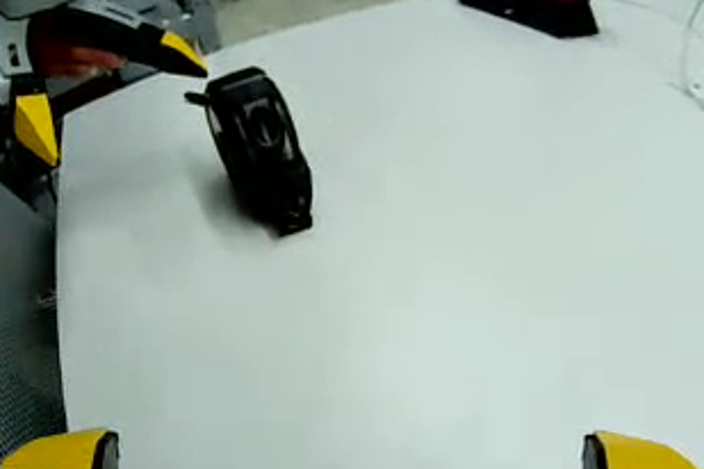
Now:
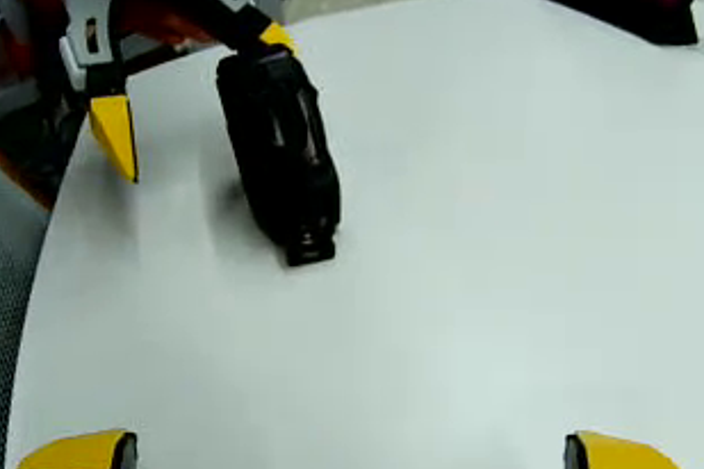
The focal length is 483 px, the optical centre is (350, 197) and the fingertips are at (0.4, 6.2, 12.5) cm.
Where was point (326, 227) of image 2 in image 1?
[304, 205]
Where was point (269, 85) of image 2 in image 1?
[255, 99]
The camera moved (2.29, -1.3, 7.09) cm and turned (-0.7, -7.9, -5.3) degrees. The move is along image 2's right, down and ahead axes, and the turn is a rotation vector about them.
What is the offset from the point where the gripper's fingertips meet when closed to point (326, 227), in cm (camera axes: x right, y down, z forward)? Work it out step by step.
Same point in image 1: (304, 205)
Lens distortion: small
Corrected for the turn = (304, 205) rotated by (0.7, 7.9, 5.3) degrees = (370, 198)
Shift in x = 370 - 326 = 44 px
Pixels from centre = 370 - 350 = 20 px
Depth = (focal length · move right - pixels from centre · move ahead) / shift = (483 · 2.29 - 20 · 7.09) / 44 = (1106.07 - 141.8) / 44 = 964.27 / 44 = 21.9 cm
Right of the camera = (x - centre x) · depth / focal length = (326 - 350) · 21.9 / 483 = -1.1 cm
Down from the camera = (y - centre y) · depth / focal length = (227 - 197) · 21.9 / 483 = 1.4 cm
Offset = (right, down, depth) - fingertips = (-1.1, 1.4, 21.9) - (0.4, 6.2, 12.5) = (-1.5, -4.8, 9.4) cm
Between the fingers? no
